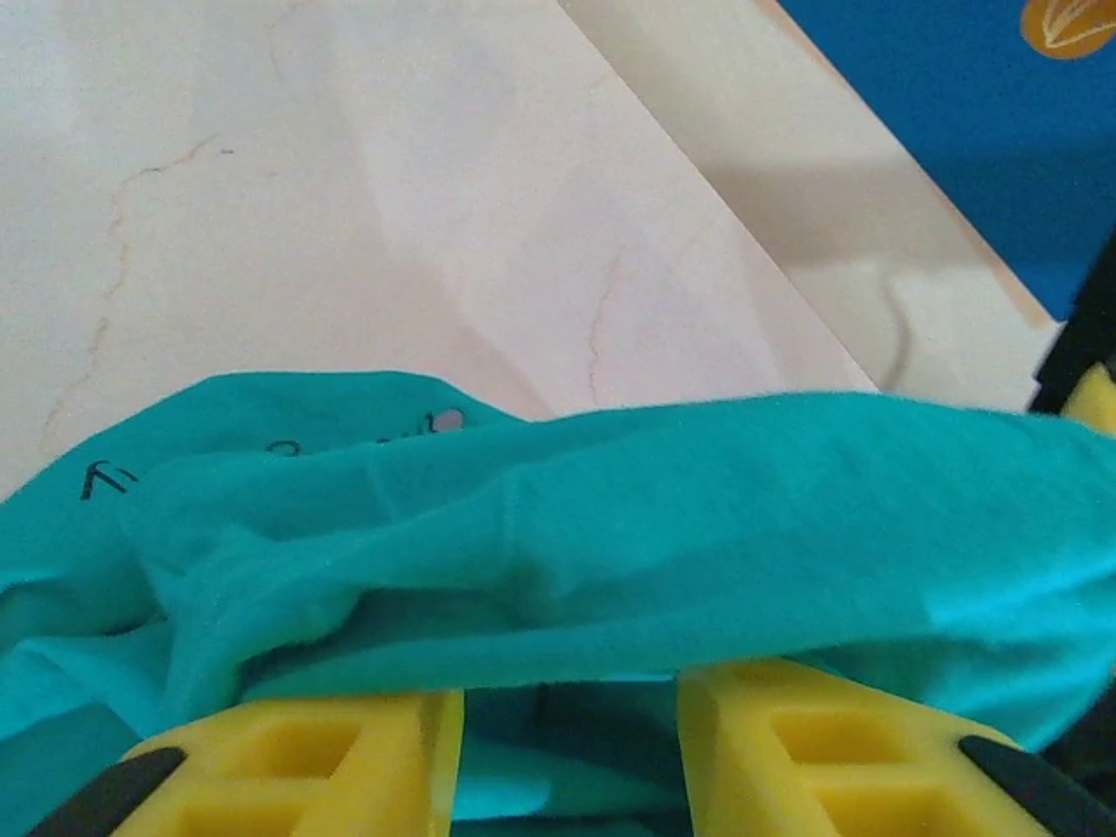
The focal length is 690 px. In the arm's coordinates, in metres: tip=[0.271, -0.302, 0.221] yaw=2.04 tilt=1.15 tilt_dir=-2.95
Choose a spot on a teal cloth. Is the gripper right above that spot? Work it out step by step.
Teal cloth: pixel (415, 588)
Where the gripper would land: (570, 672)
Offset right in the image ≈ -0.027 m
Offset up in the image ≈ 0.001 m
Image right, in the arm's axes = (cos(yaw), sin(yaw)) = (cos(2.04), sin(2.04)) = (-0.452, 0.892)
Image up, in the arm's axes = (-sin(yaw), cos(yaw)) = (-0.892, -0.452)
Move = offset right × image right + offset up × image up = -0.027 × (-0.452, 0.892) + 0.001 × (-0.892, -0.452) = (0.011, -0.025) m
Target = tip + move = (0.271, -0.302) + (0.011, -0.025) = (0.282, -0.327) m
Length of the move = √(0.011² + (-0.025)²) = 0.027 m
Lined up (within 0.02 m)? 0.027 ≥ 0.02, so no
